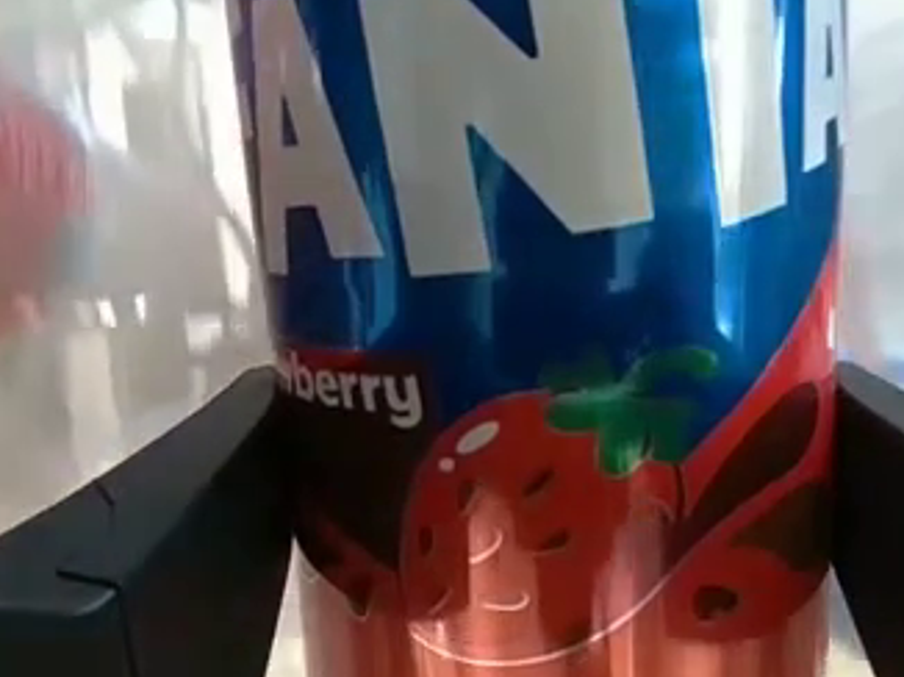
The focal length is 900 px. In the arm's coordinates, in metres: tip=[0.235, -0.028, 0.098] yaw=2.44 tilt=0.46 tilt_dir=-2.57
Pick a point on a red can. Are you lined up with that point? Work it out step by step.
Red can: at (544, 198)
Going straight down, the gripper lands at: (559, 403)
Gap right in the picture ≈ -0.010 m
Gap up in the picture ≈ 0.020 m
Picture right, in the arm's axes = (cos(yaw), sin(yaw)) = (cos(2.44), sin(2.44)) = (-0.764, 0.645)
Picture up, in the arm's axes = (-sin(yaw), cos(yaw)) = (-0.645, -0.764)
Move = gap right · picture right + gap up · picture up = -0.010 · (-0.764, 0.645) + 0.020 · (-0.645, -0.764) = (-0.005, -0.022) m
Goal = tip + move = (0.235, -0.028) + (-0.005, -0.022) = (0.230, -0.050) m
Length of the move = √((-0.005)² + (-0.022)²) = 0.023 m
Lined up (within 0.02 m)? 0.023 ≥ 0.02, so no
